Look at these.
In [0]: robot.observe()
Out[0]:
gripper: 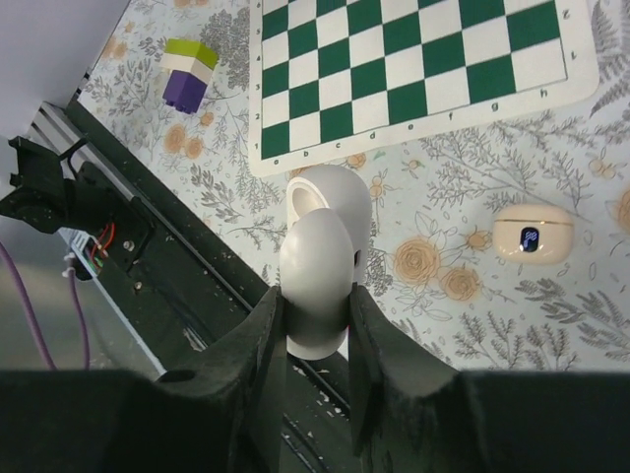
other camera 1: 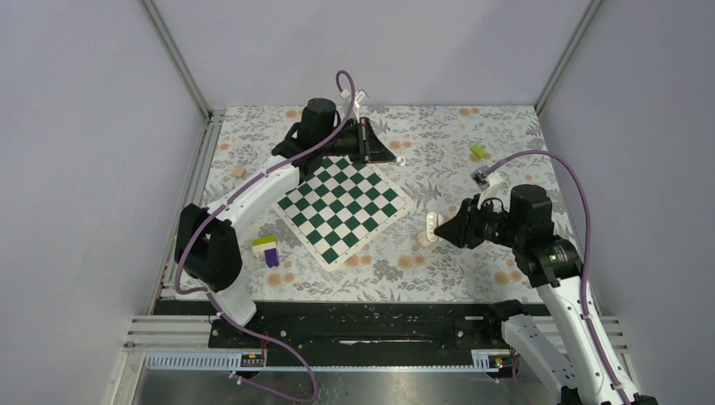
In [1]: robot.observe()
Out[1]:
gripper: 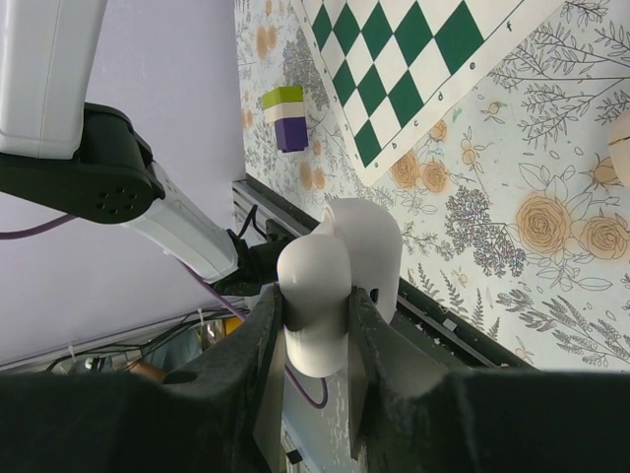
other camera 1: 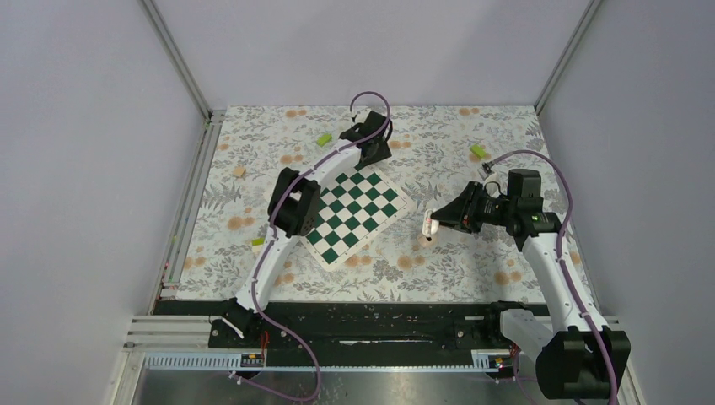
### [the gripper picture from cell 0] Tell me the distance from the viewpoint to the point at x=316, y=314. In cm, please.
Around 12.9 centimetres.

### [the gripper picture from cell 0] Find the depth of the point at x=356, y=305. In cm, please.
12.0 centimetres from the camera.

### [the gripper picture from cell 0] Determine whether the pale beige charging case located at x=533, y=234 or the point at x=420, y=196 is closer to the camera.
The pale beige charging case located at x=533, y=234 is nearer the lens.

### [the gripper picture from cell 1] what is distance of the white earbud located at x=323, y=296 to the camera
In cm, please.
Roughly 13.0 centimetres.

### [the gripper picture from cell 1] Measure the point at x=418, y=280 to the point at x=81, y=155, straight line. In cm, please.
About 31.9 centimetres.

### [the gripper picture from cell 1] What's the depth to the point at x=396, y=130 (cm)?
Maybe 40.0 centimetres.

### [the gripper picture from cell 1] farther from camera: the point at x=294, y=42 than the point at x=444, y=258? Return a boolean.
true

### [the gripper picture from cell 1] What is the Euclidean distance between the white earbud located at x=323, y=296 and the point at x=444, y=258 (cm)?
~27.2 centimetres

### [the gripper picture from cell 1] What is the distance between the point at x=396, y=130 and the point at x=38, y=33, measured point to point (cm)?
Roughly 28.3 centimetres.

